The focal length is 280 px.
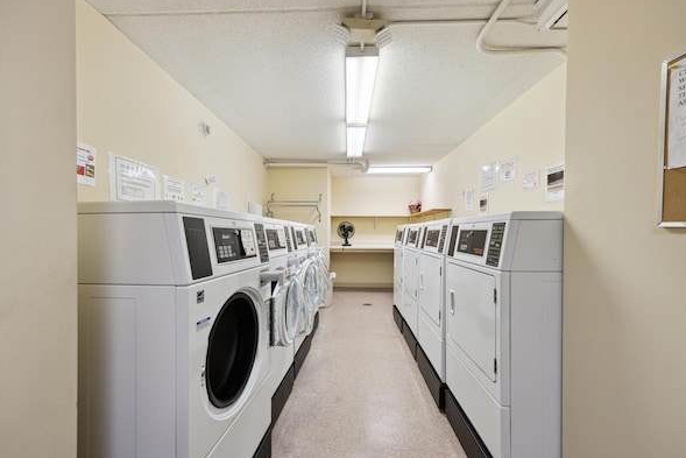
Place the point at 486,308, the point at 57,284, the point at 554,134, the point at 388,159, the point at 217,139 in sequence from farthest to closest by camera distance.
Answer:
1. the point at 388,159
2. the point at 217,139
3. the point at 554,134
4. the point at 486,308
5. the point at 57,284

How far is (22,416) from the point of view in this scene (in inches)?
22.1

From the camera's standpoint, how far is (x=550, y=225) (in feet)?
3.90

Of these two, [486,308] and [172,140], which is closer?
[486,308]

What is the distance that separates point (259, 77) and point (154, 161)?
3.35 feet

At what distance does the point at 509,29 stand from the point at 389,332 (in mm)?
3077

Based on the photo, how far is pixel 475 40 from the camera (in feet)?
5.93

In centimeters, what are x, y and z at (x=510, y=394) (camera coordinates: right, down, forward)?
(71, 70, 117)

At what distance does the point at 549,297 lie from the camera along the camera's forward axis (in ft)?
3.86

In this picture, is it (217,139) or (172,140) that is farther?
(217,139)

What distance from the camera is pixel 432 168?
5.08 metres

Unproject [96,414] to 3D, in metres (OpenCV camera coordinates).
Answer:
(-0.80, 0.60, 0.86)

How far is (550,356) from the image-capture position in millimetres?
1165

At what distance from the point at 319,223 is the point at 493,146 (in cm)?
282

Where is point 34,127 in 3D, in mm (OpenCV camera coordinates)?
(-696, -227, 611)

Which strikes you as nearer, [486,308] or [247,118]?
[486,308]

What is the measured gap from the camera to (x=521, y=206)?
2550 millimetres

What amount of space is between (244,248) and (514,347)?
1.24m

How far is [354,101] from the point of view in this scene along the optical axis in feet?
8.22

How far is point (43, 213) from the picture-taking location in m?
0.63

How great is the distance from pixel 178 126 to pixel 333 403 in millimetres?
2527

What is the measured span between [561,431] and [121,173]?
2.62 meters

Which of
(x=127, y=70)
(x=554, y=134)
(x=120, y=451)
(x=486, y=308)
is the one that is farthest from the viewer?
(x=554, y=134)
